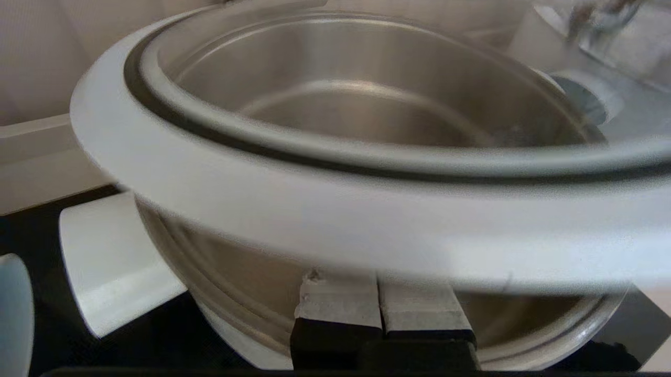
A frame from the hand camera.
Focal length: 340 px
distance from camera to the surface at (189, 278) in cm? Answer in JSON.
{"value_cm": 12.9}

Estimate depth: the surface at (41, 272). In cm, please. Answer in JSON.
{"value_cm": 24.2}

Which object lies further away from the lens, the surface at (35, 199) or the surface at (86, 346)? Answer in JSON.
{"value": "surface at (35, 199)"}

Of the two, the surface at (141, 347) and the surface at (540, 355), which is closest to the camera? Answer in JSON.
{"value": "surface at (540, 355)"}

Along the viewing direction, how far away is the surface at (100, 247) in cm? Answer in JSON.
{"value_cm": 16.6}

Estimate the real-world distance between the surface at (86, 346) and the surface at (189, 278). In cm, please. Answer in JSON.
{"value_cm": 15.1}

